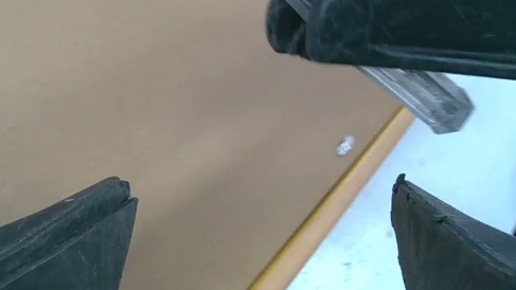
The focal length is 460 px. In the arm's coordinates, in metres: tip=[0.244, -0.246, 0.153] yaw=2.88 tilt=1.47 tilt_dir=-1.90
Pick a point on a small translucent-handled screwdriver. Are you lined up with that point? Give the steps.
Small translucent-handled screwdriver: at (428, 93)
Spot straight below the gripper: (259, 187)
Error right in the image ~ 0.016 m
Error up in the image ~ 0.009 m
Image right, in the arm's axes = (cos(yaw), sin(yaw)) = (cos(2.88), sin(2.88)) = (-0.966, 0.259)
Image up, in the arm's axes = (-sin(yaw), cos(yaw)) = (-0.259, -0.966)
Move = error right * image right + error up * image up = 0.016 * (-0.966, 0.259) + 0.009 * (-0.259, -0.966) = (-0.018, -0.005) m
Goal = tip + move = (0.244, -0.246) + (-0.018, -0.005) = (0.226, -0.251) m
Distance to move = sqrt((-0.018)**2 + (-0.005)**2) = 0.019 m
Lined up (within 0.02 m)? 0.019 < 0.02, so yes
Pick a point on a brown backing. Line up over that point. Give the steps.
Brown backing: at (54, 60)
Spot straight below the gripper: (259, 187)
Error right in the image ~ -0.069 m
Error up in the image ~ 0.116 m
Image right, in the arm's axes = (cos(yaw), sin(yaw)) = (cos(2.88), sin(2.88)) = (-0.966, 0.259)
Image up, in the arm's axes = (-sin(yaw), cos(yaw)) = (-0.259, -0.966)
Move = error right * image right + error up * image up = -0.069 * (-0.966, 0.259) + 0.116 * (-0.259, -0.966) = (0.037, -0.130) m
Goal = tip + move = (0.244, -0.246) + (0.037, -0.130) = (0.281, -0.376) m
Distance to move = sqrt(0.037**2 + (-0.130)**2) = 0.135 m
Lined up already (within 0.02 m)? 0.135 >= 0.02, so no
